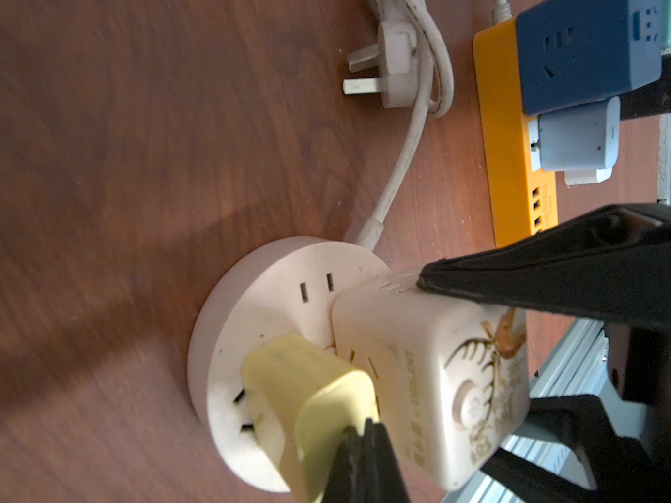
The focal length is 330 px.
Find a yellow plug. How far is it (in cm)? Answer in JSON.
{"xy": [309, 393], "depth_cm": 8.6}
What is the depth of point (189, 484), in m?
0.14
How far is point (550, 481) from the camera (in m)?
0.12
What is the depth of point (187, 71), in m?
0.12
